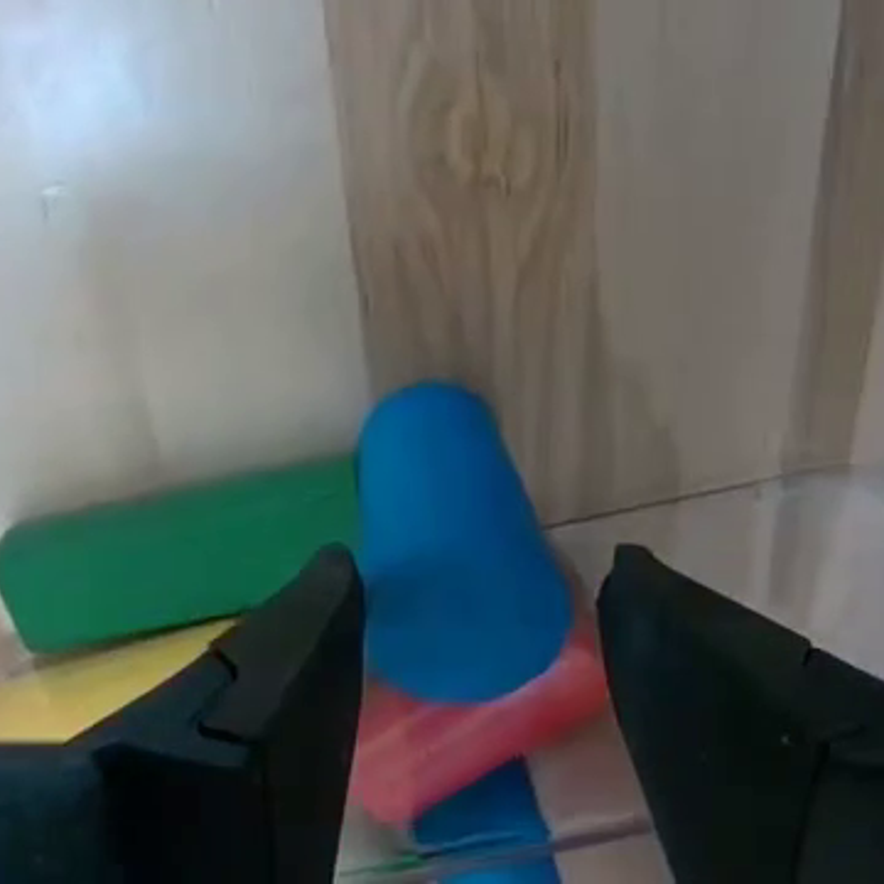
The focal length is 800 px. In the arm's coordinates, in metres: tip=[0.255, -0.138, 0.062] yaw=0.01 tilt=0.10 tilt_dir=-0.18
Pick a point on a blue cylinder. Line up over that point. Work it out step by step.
Blue cylinder: pixel (465, 585)
Going straight down, the gripper lands at: (478, 588)
Gap right in the picture ≈ -0.002 m
Gap up in the picture ≈ 0.000 m
Picture right, in the arm's axes = (cos(yaw), sin(yaw)) = (cos(0.01), sin(0.01)) = (1.000, 0.010)
Picture up, in the arm's axes = (-sin(yaw), cos(yaw)) = (-0.010, 1.000)
Move = gap right × picture right + gap up × picture up = -0.002 × (1.000, 0.010) + 0.000 × (-0.010, 1.000) = (-0.002, 0.000) m
Goal = tip + move = (0.255, -0.138) + (-0.002, 0.000) = (0.253, -0.138) m
Distance to move = √((-0.002)² + 0.000²) = 0.002 m
Already lined up (within 0.02 m)? 0.002 < 0.02, so yes
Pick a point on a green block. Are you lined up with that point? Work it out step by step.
Green block: pixel (170, 561)
Going straight down, the gripper lands at: (478, 588)
Gap right in the picture ≈ -0.052 m
Gap up in the picture ≈ -0.017 m (measured parallel to the ground, though from here the point appears above the landing spot)
Picture right, in the arm's axes = (cos(yaw), sin(yaw)) = (cos(0.01), sin(0.01)) = (1.000, 0.010)
Picture up, in the arm's axes = (-sin(yaw), cos(yaw)) = (-0.010, 1.000)
Move = gap right × picture right + gap up × picture up = -0.052 × (1.000, 0.010) + (-0.017) × (-0.010, 1.000) = (-0.052, -0.018) m
Goal = tip + move = (0.255, -0.138) + (-0.052, -0.018) = (0.203, -0.156) m
Distance to move = √((-0.052)² + (-0.018)²) = 0.055 m
Lined up (within 0.02 m)? 0.055 ≥ 0.02, so no
